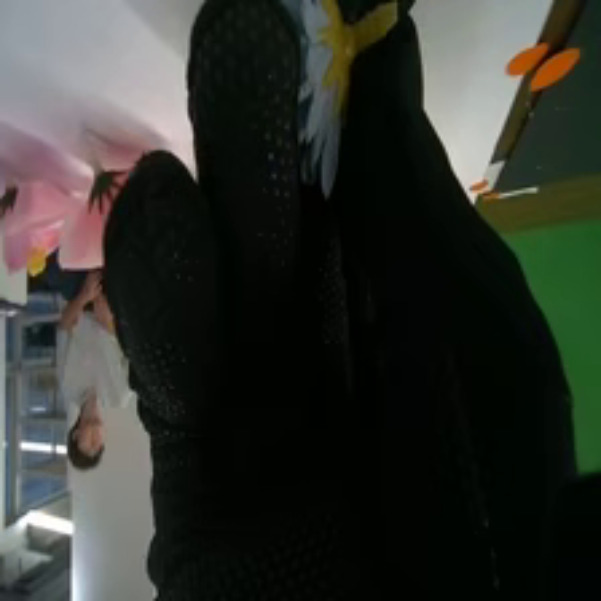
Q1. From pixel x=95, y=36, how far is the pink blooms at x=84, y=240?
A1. Roughly 6.3 cm in a straight line.

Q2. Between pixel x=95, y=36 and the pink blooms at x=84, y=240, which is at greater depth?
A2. The pink blooms at x=84, y=240 is further away.

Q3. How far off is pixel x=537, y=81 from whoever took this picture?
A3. The depth is 12.5 cm.

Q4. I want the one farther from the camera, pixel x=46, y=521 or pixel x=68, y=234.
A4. That's pixel x=46, y=521.

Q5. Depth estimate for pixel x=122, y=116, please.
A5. About 12.9 cm.

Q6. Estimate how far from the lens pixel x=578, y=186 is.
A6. Roughly 22.7 cm.

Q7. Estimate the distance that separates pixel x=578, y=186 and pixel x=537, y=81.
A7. 15.1 cm or so.

